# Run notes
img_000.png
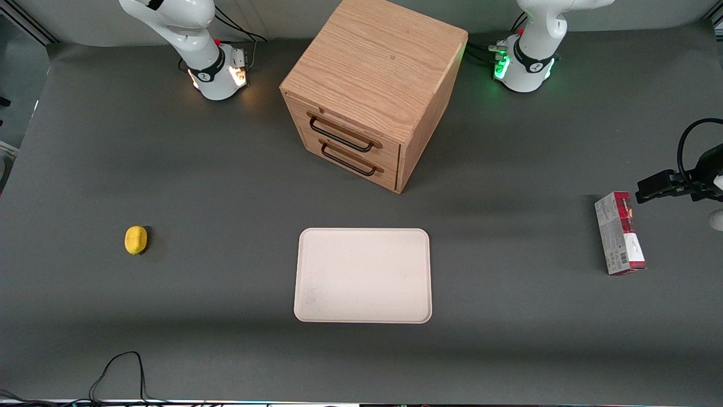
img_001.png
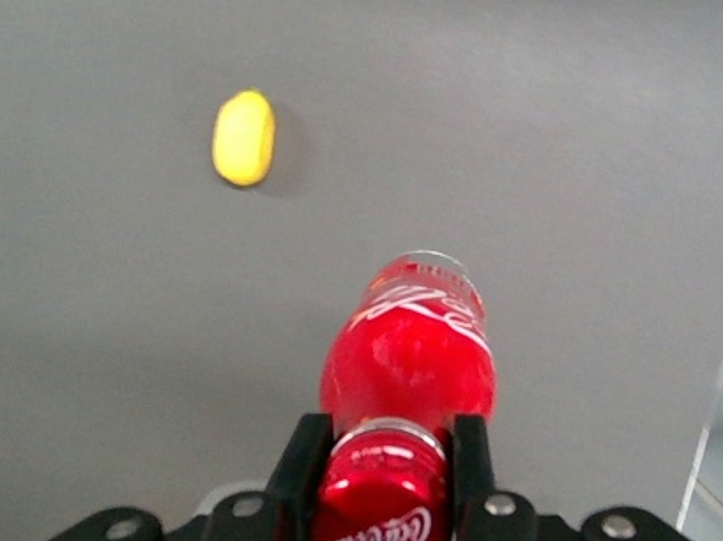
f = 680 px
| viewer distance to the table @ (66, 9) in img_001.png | 645 millimeters. |
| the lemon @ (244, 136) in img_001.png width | 56 millimeters. |
